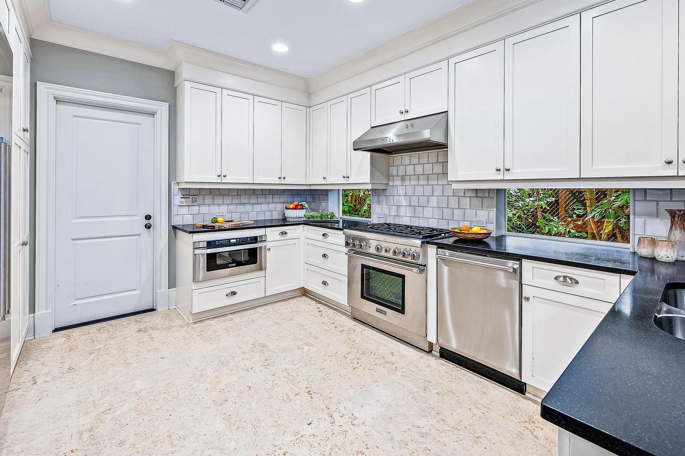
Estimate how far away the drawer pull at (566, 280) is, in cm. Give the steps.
Edge pixels: (553, 277), (579, 282)
Actual size ≈ 14.9 cm
Apparent size = √((579 - 553)² + (282 - 277)²) = 26 px
Focal length ≈ 300 px
Distance from the camera = focal length × actual size / apparent size = 300 × 14.9 / 26 = 171.9 cm
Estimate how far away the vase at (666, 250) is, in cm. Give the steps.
Edge pixels: (654, 250), (677, 250)
Actual size ≈ 13.1 cm
Apparent size = 677 - 654 = 23 px
Distance from the camera = focal length × actual size / apparent size = 300 × 13.1 / 23 = 170.9 cm
